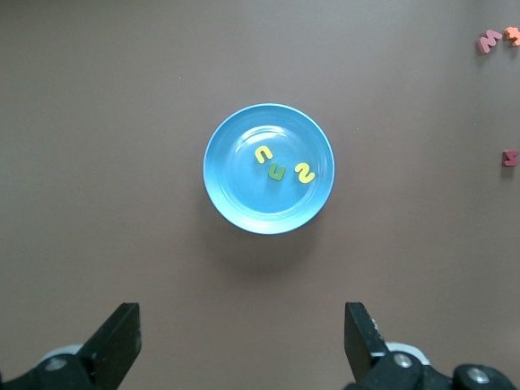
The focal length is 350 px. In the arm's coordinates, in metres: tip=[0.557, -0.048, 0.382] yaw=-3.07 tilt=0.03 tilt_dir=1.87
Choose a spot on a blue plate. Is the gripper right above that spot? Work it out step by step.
Blue plate: at (269, 188)
Where the gripper would land: (257, 189)
Offset right in the picture ≈ 0.019 m
Offset up in the picture ≈ 0.002 m
Picture right, in the arm's axes = (cos(yaw), sin(yaw)) = (cos(-3.07), sin(-3.07)) = (-0.997, -0.072)
Picture up, in the arm's axes = (-sin(yaw), cos(yaw)) = (0.072, -0.997)
Move = offset right × picture right + offset up × picture up = 0.019 × (-0.997, -0.072) + 0.002 × (0.072, -0.997) = (-0.019, -0.003) m
Goal = tip + move = (0.557, -0.048) + (-0.019, -0.003) = (0.538, -0.051) m
Distance to move = √((-0.019)² + (-0.003)²) = 0.019 m
Lined up (within 0.02 m)? 0.019 < 0.02, so yes
